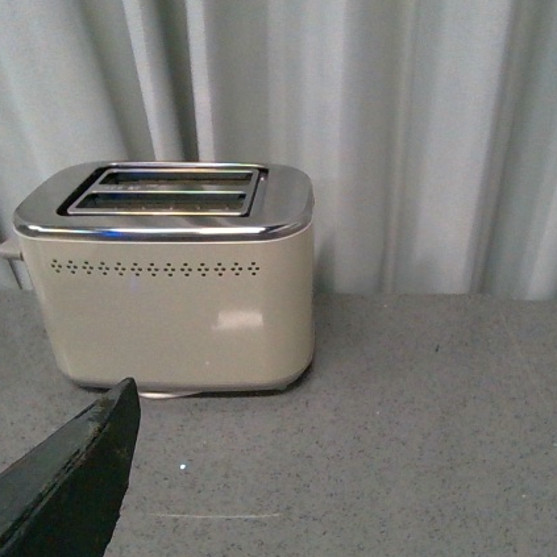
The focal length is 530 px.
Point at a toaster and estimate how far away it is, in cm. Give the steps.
Location: (170, 269)
Opposite edges: (30, 277), (312, 277)
Size in the image = 312 - 30 = 282 px
Actual size ~ 23.5 cm
Depth = focal length * actual size / size in the image = 530 * 23.5 / 282 = 44.2 cm
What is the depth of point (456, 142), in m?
0.564
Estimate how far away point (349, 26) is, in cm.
50.9
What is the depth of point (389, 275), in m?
0.688
